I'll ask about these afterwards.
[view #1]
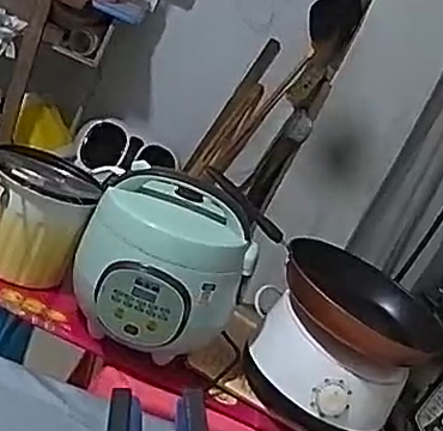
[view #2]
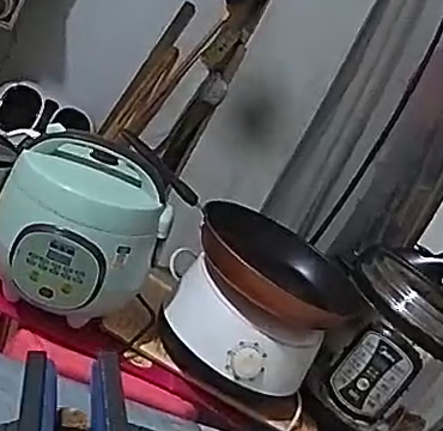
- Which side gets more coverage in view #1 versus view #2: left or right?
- left
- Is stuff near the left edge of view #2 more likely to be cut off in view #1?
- no
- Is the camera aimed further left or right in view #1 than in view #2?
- left
